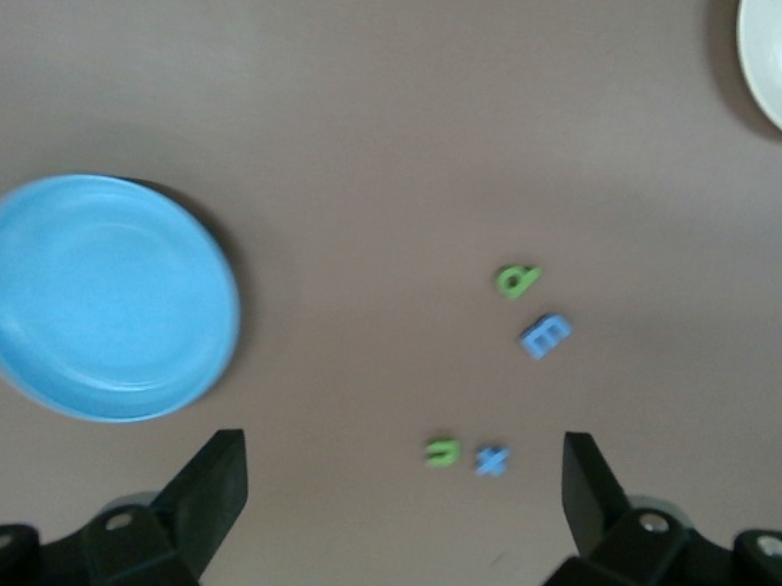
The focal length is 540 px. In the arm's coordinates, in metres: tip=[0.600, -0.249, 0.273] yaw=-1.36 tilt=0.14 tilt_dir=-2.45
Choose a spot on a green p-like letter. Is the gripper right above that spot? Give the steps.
Green p-like letter: at (514, 279)
Going straight down, the gripper lands at: (402, 262)
Offset right in the picture ≈ 0.092 m
Offset up in the picture ≈ -0.018 m
Picture right, in the arm's axes = (cos(yaw), sin(yaw)) = (cos(-1.36), sin(-1.36)) = (0.209, -0.978)
Picture up, in the arm's axes = (-sin(yaw), cos(yaw)) = (0.978, 0.209)
Move = offset right · picture right + offset up · picture up = 0.092 · (0.209, -0.978) + (-0.018) · (0.978, 0.209) = (0.002, -0.094) m
Target = tip + move = (0.600, -0.249) + (0.002, -0.094) = (0.602, -0.343) m
Distance to move = √(0.002² + (-0.094)²) = 0.094 m
Lined up (within 0.02 m)? 0.094 ≥ 0.02, so no
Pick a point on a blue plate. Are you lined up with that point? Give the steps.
Blue plate: at (114, 300)
Going straight down, the gripper lands at: (402, 262)
Offset right in the picture ≈ -0.232 m
Offset up in the picture ≈ -0.024 m
Picture right, in the arm's axes = (cos(yaw), sin(yaw)) = (cos(-1.36), sin(-1.36)) = (0.209, -0.978)
Picture up, in the arm's axes = (-sin(yaw), cos(yaw)) = (0.978, 0.209)
Move = offset right · picture right + offset up · picture up = -0.232 · (0.209, -0.978) + (-0.024) · (0.978, 0.209) = (-0.072, 0.222) m
Target = tip + move = (0.600, -0.249) + (-0.072, 0.222) = (0.528, -0.027) m
Distance to move = √((-0.072)² + 0.222²) = 0.233 m
Lined up (within 0.02 m)? 0.233 ≥ 0.02, so no
